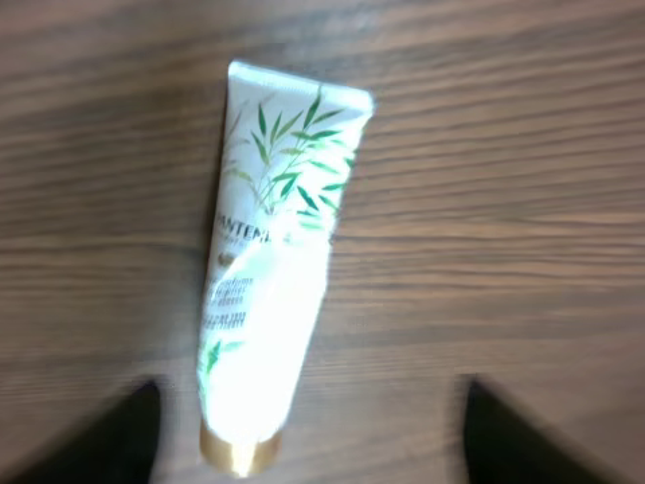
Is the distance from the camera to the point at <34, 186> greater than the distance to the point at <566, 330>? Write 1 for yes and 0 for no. 0
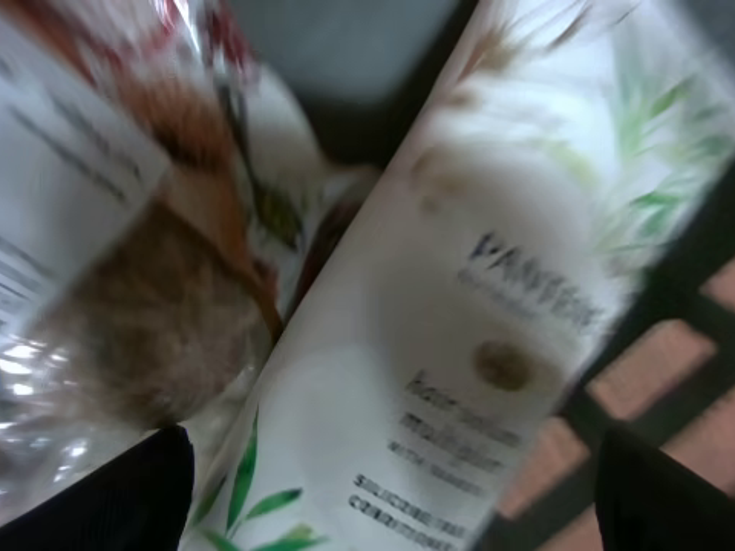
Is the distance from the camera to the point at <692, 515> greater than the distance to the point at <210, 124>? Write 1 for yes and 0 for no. 0
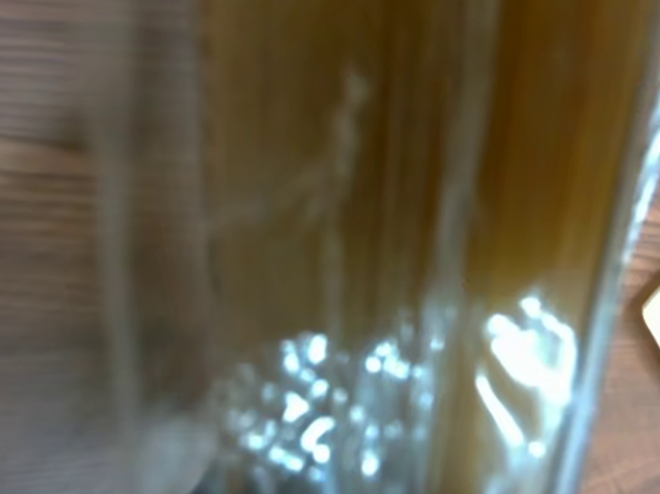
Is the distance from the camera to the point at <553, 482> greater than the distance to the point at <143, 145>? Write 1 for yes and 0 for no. 1
